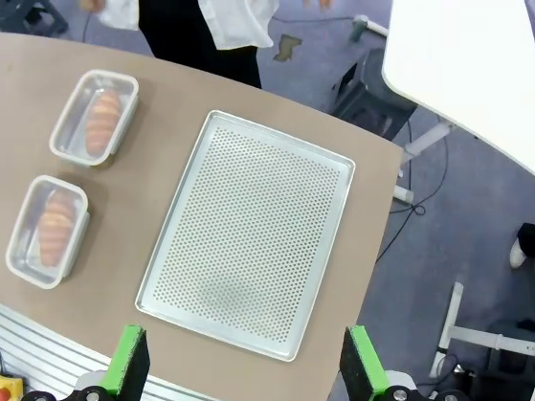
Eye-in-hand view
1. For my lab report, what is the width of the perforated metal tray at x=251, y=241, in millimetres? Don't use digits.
three hundred eight millimetres
